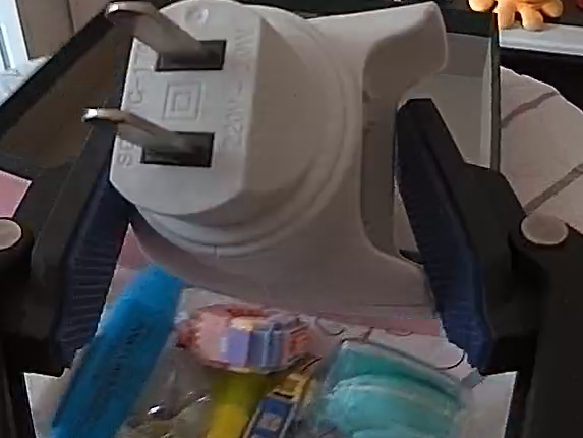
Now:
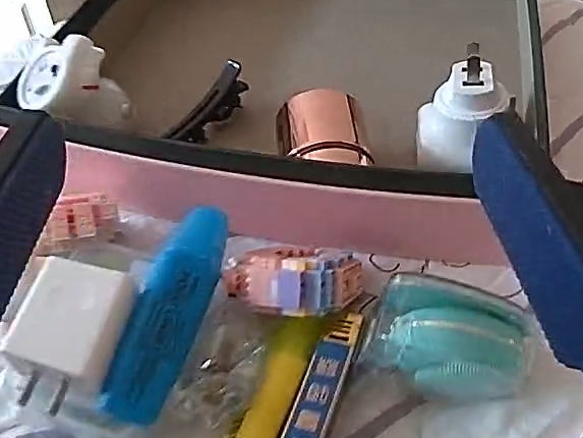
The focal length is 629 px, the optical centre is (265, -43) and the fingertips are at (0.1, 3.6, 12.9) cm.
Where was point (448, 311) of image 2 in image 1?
[389, 378]
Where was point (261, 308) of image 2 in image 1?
[210, 361]
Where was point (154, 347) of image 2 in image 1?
[105, 388]
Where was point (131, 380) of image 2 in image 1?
[81, 416]
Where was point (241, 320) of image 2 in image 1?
[190, 371]
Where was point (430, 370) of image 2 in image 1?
[368, 431]
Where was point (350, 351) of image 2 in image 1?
[293, 409]
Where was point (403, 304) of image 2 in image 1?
[348, 369]
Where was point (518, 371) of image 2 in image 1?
out of view
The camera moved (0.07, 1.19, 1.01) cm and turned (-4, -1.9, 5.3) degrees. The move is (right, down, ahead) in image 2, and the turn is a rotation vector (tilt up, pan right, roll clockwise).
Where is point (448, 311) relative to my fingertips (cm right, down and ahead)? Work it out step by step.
In image 1: (389, 378)
Lens distortion: too large to triangulate
Depth by eye ~ 19.3 cm
Right of the camera ~ 6.6 cm
Down from the camera ~ 12.7 cm
Offset = (right, down, depth) - fingertips = (6.6, 12.7, 19.3) - (0.1, 3.6, 12.9) = (6.5, 9.1, 6.4) cm
Is that point where the fingertips would close? no
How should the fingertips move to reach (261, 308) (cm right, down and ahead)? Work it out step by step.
In image 1: (210, 361)
Lens distortion: too large to triangulate
Depth by eye ~ 22.0 cm
Right of the camera ~ -0.1 cm
Down from the camera ~ 13.8 cm
Offset = (right, down, depth) - fingertips = (-0.1, 13.8, 22.0) - (0.1, 3.6, 12.9) = (-0.2, 10.2, 9.1) cm
Is that point where the fingertips would close? no
